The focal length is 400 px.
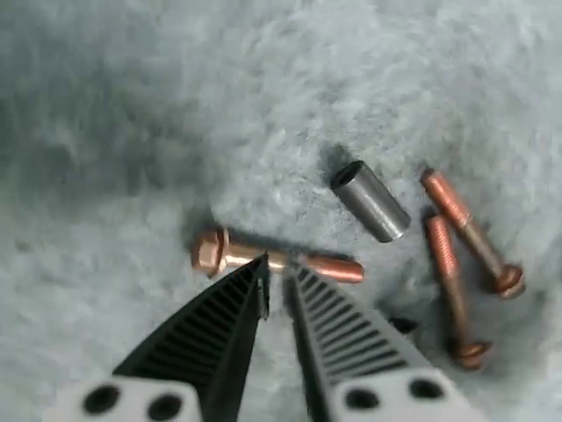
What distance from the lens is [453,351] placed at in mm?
200

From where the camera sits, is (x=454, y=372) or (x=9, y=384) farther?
(x=454, y=372)

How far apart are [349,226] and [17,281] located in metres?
0.134

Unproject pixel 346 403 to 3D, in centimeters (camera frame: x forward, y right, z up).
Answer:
(7.2, 1.2, -3.5)

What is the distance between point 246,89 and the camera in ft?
0.559

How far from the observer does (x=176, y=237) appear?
0.159 m

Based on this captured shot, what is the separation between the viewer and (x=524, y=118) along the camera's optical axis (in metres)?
0.219

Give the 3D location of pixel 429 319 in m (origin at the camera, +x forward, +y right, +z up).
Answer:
(0.196, 0.074, -0.054)

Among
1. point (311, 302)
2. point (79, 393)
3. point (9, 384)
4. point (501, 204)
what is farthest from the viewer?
point (501, 204)

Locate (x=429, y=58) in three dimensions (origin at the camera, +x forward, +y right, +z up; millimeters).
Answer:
(201, 75, 77)

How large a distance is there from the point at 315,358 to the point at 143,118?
0.116 metres

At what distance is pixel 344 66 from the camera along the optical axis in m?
0.186

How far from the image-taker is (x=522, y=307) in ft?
0.705

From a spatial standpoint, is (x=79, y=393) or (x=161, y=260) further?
(x=161, y=260)

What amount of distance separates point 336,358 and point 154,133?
0.114 metres

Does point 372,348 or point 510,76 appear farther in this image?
point 510,76

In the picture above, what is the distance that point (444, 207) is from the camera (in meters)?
0.195

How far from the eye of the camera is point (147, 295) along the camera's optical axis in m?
0.155

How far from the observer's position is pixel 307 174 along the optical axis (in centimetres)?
17.8

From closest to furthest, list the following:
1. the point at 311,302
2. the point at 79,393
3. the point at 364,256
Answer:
the point at 79,393, the point at 311,302, the point at 364,256

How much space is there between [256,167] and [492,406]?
0.176m

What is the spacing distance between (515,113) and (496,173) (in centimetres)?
3.6
